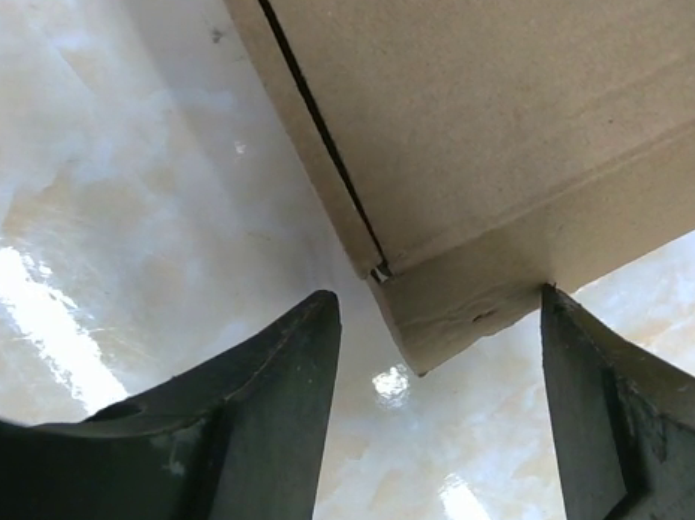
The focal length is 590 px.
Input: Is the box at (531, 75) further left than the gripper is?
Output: no
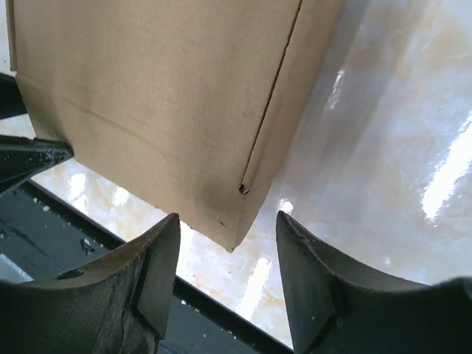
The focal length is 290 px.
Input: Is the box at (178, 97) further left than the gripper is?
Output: yes
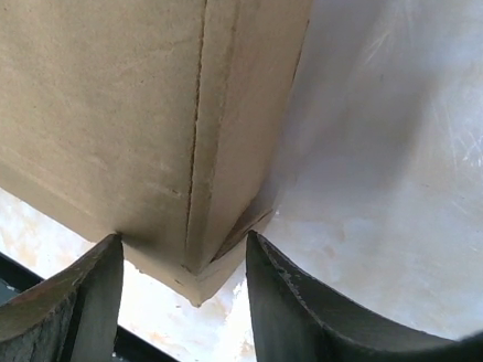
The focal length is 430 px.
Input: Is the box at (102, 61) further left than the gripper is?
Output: yes
